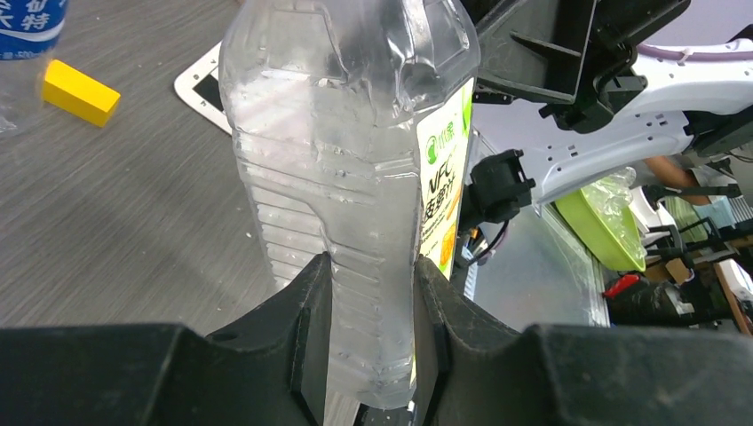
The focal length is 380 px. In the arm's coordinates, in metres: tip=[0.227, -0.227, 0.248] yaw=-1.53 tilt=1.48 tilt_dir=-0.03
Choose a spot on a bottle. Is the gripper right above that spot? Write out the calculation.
Bottle: at (349, 71)
Going straight down, the gripper lands at: (368, 261)
Error right in the picture ≈ -0.042 m
Error up in the picture ≈ 0.034 m
Picture right, in the arm's axes = (cos(yaw), sin(yaw)) = (cos(-1.53), sin(-1.53)) = (0.041, -0.999)
Picture up, in the arm's axes = (-sin(yaw), cos(yaw)) = (0.999, 0.041)
Move = error right × picture right + error up × picture up = -0.042 × (0.041, -0.999) + 0.034 × (0.999, 0.041) = (0.032, 0.043) m
Target = tip + move = (0.227, -0.227) + (0.032, 0.043) = (0.259, -0.184) m
Distance to move = √(0.032² + 0.043²) = 0.054 m
Lined up (within 0.02 m)? 0.054 ≥ 0.02, so no
